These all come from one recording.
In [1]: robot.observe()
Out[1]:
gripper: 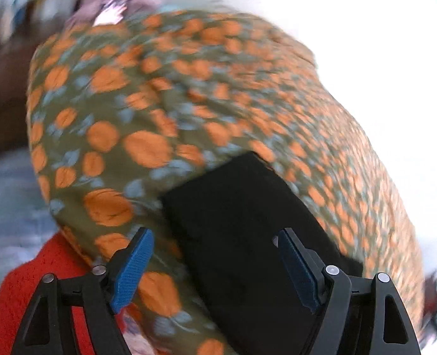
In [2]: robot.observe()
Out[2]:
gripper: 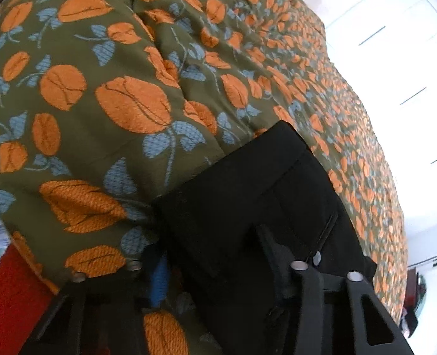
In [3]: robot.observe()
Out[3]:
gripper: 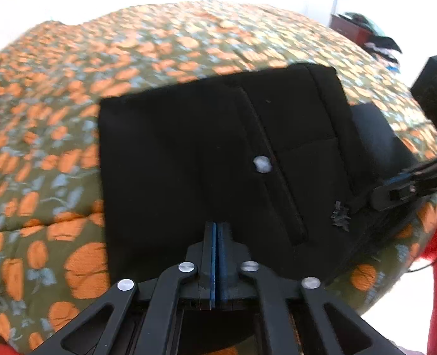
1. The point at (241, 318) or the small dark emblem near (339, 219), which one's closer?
The point at (241, 318), by the look of it.
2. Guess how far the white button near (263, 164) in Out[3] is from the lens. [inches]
Roughly 5.3 inches.
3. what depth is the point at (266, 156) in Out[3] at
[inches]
The camera is 5.4 inches from the point at (266, 156) in Out[3].
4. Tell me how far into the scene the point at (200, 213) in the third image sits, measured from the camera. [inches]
It's about 5.0 inches away.
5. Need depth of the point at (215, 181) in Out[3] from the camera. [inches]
5.3 inches or so.
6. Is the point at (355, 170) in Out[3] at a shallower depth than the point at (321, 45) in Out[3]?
yes
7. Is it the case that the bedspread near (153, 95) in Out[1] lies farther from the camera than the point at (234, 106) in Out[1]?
no
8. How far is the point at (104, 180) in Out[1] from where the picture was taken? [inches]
Roughly 6.3 inches from the viewpoint.
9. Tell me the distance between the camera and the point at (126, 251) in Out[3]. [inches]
I'd estimate 4.5 inches.
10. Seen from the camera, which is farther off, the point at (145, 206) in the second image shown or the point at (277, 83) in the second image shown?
The point at (277, 83) in the second image shown is the more distant one.
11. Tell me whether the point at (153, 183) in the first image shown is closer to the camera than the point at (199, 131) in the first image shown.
yes
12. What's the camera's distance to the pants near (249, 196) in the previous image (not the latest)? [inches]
About 4.7 inches.
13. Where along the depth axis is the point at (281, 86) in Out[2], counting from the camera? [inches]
Approximately 10.7 inches.
